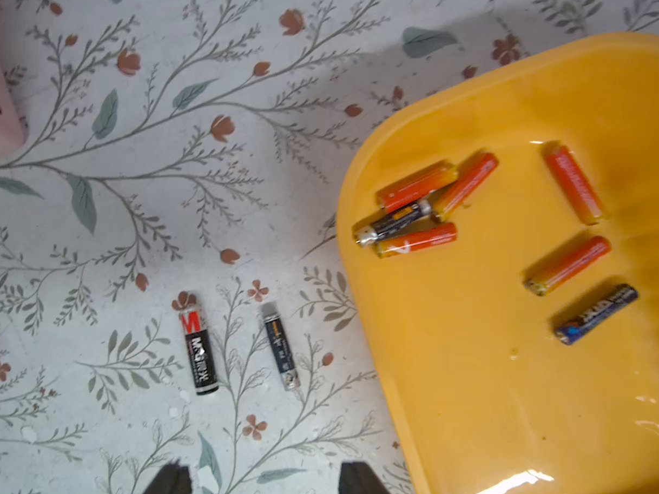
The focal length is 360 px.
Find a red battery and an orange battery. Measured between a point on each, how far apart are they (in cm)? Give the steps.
Red battery: pixel (542, 283), depth ≈ 19.5 cm
Orange battery: pixel (437, 175), depth ≈ 20.4 cm
Difference in the image plane ≈ 7.7 cm
Depth difference = 20.4 − 19.5 = 0.9 cm
Total distance = √(difference in the image plane² + depth difference²) = √(7.7² + 0.9²) = 7.8 cm
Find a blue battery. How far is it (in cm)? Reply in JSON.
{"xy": [621, 296], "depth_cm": 18.9}
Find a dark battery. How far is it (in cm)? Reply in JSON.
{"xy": [196, 335], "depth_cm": 21.2}
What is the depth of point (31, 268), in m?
0.235
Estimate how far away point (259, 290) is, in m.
0.223
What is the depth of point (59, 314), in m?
0.232
